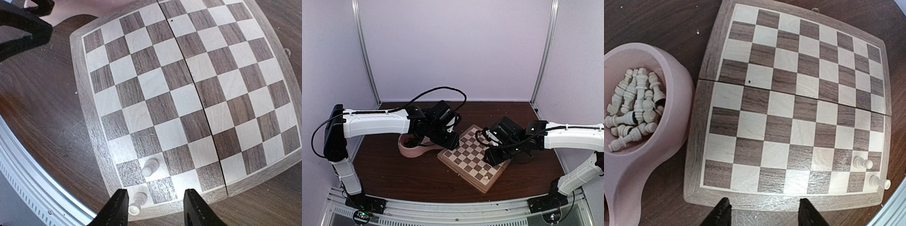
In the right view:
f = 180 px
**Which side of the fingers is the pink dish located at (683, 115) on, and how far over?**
left: 3.5 inches

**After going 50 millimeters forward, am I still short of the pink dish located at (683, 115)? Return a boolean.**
true

